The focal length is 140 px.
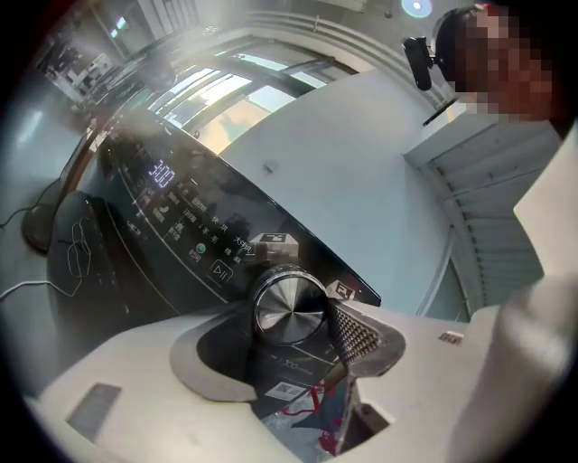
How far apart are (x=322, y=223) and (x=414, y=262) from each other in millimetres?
998

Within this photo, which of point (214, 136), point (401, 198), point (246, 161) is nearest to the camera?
point (246, 161)

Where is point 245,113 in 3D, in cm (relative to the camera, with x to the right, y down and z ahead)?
(-54.4, -146.9, 130.8)

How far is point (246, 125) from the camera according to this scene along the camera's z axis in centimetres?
128.8

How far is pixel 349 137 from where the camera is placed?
3.309 feet

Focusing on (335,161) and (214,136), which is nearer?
(335,161)

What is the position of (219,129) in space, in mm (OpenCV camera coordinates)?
(-820, -1202, 1252)

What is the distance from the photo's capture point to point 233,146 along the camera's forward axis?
2.923ft

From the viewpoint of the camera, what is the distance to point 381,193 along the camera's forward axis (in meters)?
0.996

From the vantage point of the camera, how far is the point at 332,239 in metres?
0.918

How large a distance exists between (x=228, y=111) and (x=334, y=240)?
1950 mm

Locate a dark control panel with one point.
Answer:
(181, 227)

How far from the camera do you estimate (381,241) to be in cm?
96.3

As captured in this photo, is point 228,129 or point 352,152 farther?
point 228,129

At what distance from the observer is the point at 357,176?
3.218 feet

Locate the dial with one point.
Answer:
(290, 302)

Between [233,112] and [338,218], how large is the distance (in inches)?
70.16

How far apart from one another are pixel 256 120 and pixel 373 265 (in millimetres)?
1922

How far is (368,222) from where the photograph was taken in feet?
3.153
